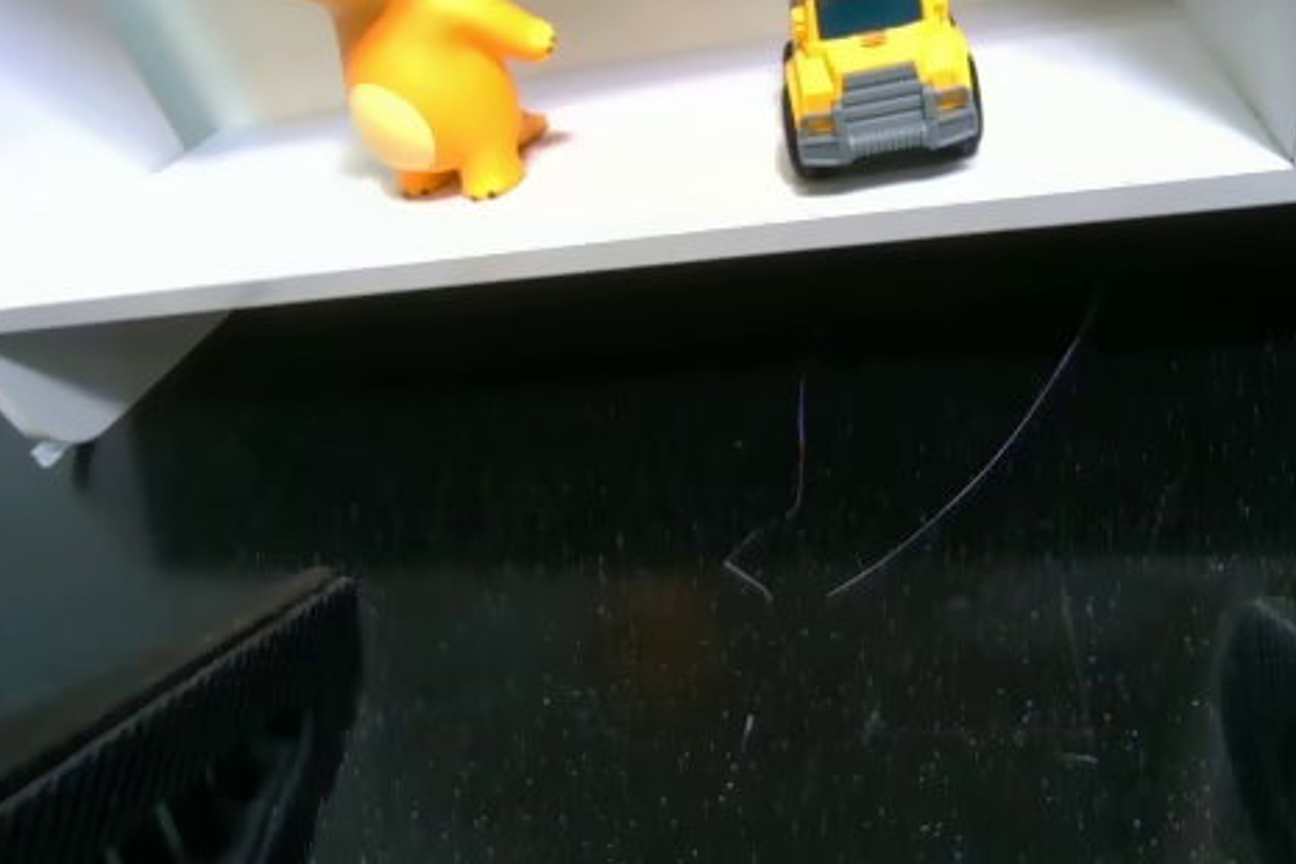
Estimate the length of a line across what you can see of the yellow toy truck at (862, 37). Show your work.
Actual span ~ 5.4 cm
Edges: (787, 48), (958, 25)
Span in the image = sqrt((958 - 787)**2 + (48 - 25)**2) = 173 px
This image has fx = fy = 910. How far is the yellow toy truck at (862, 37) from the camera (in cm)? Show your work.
Depth = focal length * actual span / span in the image = 910 * 5.4 / 173 = 28.4 cm
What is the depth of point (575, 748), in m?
0.257
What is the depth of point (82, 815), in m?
0.061
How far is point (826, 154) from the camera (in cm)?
28.8
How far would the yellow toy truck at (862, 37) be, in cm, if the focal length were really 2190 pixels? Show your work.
Depth = focal length * actual span / span in the image = 2190 * 5.4 / 173 = 68.4 cm
